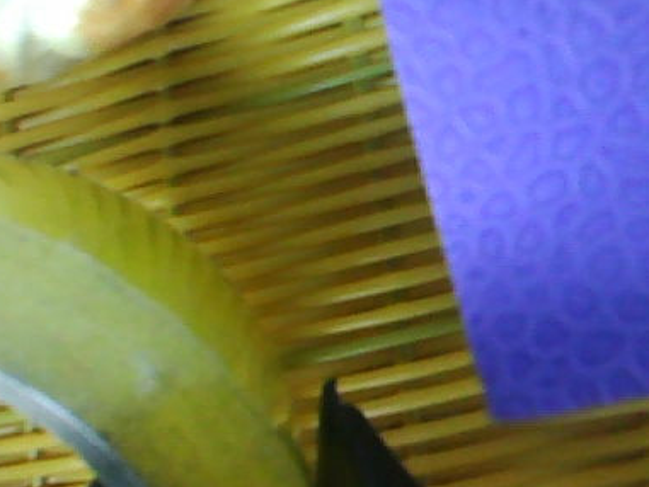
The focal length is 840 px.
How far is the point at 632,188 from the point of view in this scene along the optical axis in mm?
85

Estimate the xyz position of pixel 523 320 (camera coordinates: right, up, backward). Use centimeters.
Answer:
(2.0, -0.8, -8.8)

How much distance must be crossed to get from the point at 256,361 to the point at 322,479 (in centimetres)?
2.2

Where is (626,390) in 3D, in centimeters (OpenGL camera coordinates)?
(2.9, -1.5, -8.7)

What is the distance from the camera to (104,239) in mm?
82

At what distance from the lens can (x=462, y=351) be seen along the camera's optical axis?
0.149 metres

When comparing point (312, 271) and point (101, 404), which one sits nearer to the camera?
point (101, 404)

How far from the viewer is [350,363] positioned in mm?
152

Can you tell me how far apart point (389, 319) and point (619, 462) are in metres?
0.044

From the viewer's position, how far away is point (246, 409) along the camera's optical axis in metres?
0.082

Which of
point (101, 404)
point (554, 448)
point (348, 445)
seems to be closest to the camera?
point (101, 404)

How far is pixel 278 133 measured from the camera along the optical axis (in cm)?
15.0

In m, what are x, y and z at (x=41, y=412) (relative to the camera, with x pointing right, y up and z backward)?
(-0.026, -0.016, -0.076)

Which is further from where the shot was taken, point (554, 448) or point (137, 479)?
point (554, 448)

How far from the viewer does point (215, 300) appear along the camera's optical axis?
0.307 feet

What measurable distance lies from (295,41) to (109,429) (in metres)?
0.090

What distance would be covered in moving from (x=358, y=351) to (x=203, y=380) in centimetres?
7.4

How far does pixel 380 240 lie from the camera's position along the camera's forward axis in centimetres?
14.9

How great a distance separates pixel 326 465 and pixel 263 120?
68mm

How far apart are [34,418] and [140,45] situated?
91 mm

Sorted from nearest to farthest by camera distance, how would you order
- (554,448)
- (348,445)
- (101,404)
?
(101,404), (348,445), (554,448)

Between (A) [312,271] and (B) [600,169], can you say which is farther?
(A) [312,271]

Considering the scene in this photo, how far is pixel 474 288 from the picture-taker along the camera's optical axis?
8.8 centimetres
